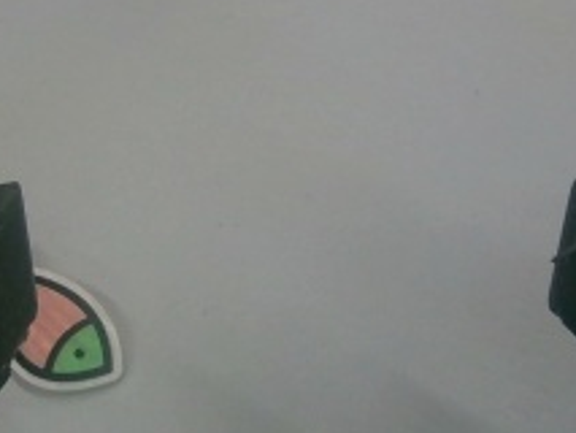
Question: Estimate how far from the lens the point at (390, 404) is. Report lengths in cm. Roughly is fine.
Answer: 13 centimetres.

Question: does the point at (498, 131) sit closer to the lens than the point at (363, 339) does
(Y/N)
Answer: N.

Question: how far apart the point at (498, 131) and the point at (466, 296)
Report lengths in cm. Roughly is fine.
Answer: 7 centimetres.

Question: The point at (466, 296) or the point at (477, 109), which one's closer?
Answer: The point at (466, 296).

